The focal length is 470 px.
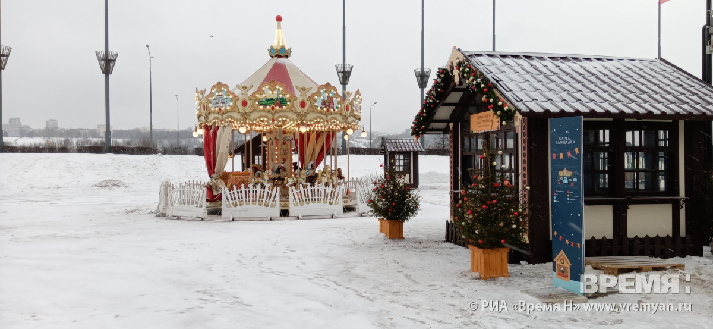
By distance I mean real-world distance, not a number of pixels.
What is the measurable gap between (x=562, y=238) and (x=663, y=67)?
583cm

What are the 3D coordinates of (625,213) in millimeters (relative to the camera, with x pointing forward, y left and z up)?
(7617, -4380, -803)

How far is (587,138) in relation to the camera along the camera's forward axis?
24.8 feet

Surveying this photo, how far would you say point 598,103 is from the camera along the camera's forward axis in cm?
719

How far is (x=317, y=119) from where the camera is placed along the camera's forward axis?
1487 cm

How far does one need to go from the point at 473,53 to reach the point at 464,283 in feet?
14.5

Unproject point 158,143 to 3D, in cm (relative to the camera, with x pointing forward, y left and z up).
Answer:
(5288, 2234, 235)

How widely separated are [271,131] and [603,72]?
1121 cm

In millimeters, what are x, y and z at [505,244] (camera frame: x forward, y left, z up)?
(6633, -2120, -1129)

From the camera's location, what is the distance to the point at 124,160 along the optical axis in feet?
109

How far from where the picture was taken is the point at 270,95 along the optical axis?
14258mm

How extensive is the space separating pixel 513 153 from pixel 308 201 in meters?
8.29

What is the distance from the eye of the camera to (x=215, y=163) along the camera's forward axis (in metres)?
15.9

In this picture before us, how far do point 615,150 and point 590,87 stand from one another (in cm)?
112

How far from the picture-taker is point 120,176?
98.8ft

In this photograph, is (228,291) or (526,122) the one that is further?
(526,122)

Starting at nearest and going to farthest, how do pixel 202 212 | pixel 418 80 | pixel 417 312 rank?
1. pixel 417 312
2. pixel 202 212
3. pixel 418 80

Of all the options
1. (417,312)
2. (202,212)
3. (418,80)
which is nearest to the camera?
(417,312)

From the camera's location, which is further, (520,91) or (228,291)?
(520,91)

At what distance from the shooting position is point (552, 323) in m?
4.73

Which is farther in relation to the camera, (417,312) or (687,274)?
(687,274)

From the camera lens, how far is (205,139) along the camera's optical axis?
53.1 ft

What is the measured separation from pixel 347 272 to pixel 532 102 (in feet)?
12.3
